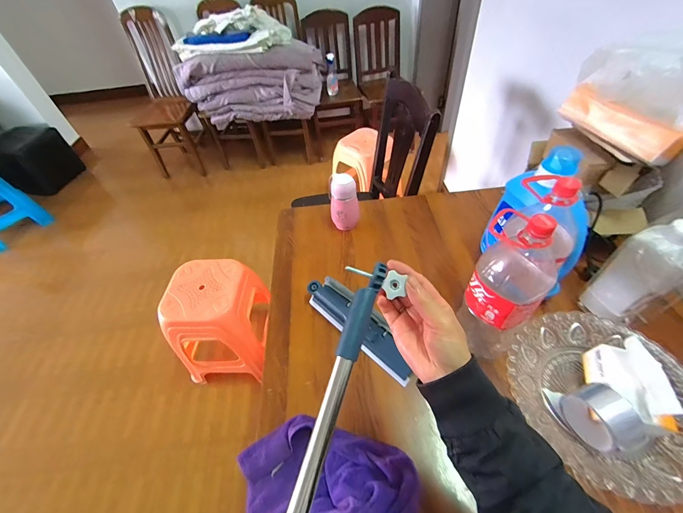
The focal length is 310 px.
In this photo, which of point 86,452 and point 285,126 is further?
point 285,126

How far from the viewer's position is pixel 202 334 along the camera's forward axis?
1.10 meters

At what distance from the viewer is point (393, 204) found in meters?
0.95

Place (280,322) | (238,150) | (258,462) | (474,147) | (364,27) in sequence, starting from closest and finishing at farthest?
(258,462)
(280,322)
(474,147)
(364,27)
(238,150)

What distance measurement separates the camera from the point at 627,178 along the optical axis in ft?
2.15

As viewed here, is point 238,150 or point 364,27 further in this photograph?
point 238,150

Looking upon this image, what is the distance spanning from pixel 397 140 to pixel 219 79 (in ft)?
4.81

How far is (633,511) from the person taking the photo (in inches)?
17.79

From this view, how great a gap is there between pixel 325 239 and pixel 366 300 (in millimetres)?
569

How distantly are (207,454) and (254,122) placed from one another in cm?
206.6

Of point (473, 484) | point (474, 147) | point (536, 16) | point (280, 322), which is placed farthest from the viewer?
point (474, 147)

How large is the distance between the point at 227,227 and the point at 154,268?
1.800 feet

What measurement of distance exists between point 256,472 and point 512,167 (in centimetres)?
140.1

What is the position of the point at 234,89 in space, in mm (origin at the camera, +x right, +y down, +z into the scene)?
(-713, -1118, 2066)

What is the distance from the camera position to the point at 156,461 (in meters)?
1.25

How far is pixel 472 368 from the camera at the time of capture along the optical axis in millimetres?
310

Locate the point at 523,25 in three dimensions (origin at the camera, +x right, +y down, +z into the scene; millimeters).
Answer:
(709, -899, 1204)

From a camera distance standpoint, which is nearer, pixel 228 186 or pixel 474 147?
pixel 474 147

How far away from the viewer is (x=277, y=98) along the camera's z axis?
2.10m

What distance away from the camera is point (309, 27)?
2338 millimetres

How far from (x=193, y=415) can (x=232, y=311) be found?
62.8cm

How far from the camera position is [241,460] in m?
0.52

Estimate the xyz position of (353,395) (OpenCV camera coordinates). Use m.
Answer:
(0.023, 0.263, 0.584)
